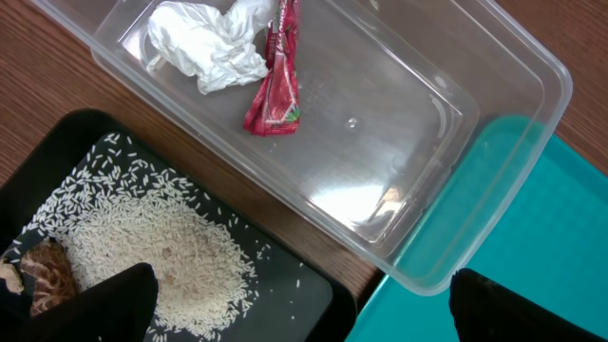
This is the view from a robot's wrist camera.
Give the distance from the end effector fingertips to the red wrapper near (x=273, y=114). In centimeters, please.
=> 18.3 centimeters.
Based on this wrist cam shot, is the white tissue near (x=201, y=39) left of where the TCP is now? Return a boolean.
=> True
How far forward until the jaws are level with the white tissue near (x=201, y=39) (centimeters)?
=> 17.0 centimeters.
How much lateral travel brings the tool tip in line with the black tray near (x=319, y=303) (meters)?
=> Right by 0.013 meters.
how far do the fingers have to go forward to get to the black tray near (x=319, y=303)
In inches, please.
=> 5.0 inches.
